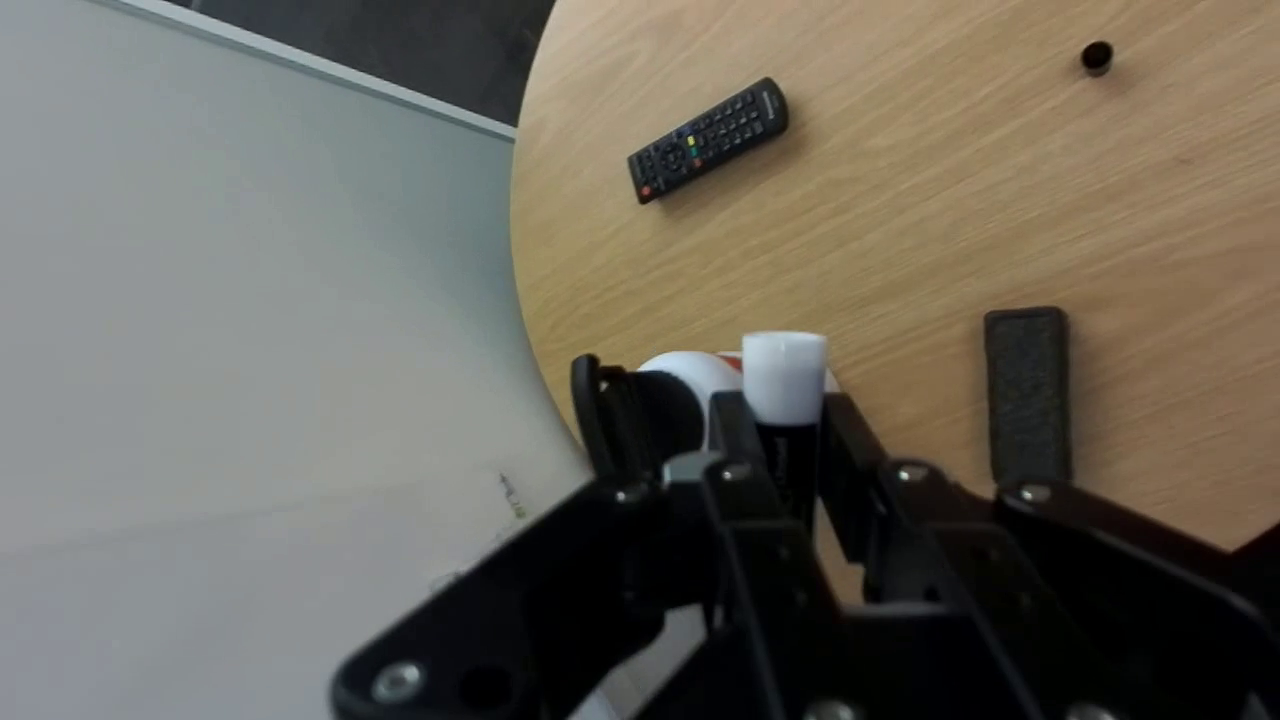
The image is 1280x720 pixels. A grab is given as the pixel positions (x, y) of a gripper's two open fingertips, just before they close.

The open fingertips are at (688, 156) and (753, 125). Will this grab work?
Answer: No

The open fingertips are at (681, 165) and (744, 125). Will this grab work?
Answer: No

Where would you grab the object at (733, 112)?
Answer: [[712, 99], [743, 176]]

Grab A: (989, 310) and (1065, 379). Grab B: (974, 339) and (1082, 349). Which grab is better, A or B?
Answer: B

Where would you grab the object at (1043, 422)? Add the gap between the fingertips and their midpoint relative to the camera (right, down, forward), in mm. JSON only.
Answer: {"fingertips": [[978, 388], [1087, 386]], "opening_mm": 70, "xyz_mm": [281, 19, 534]}

